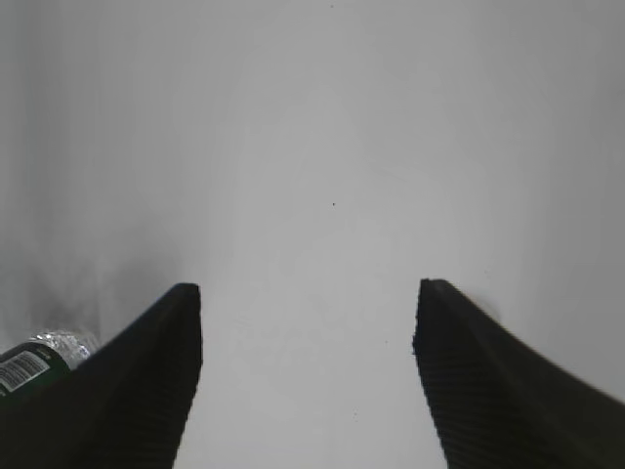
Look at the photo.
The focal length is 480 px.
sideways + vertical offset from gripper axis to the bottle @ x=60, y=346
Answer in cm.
Move 17.1 centimetres to the left and 14.9 centimetres down.
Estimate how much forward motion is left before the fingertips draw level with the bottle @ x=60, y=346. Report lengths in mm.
174 millimetres.
